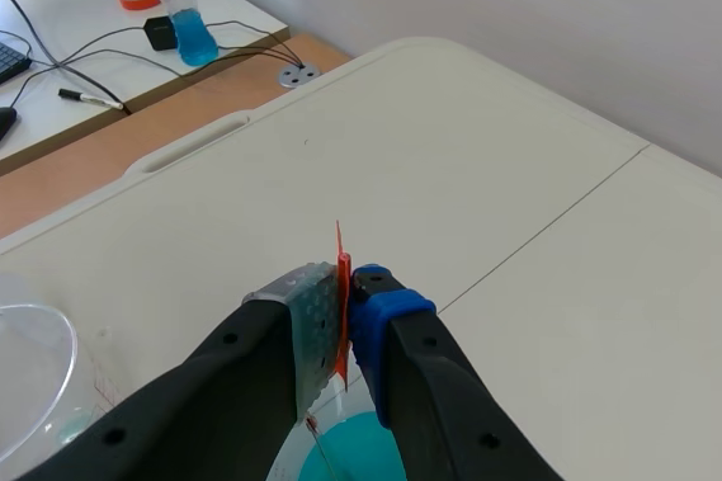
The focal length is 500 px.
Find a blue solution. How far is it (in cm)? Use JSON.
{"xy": [196, 41], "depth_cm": 87.6}
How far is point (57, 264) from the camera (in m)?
0.36
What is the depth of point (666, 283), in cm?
31.8
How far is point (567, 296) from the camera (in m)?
0.32
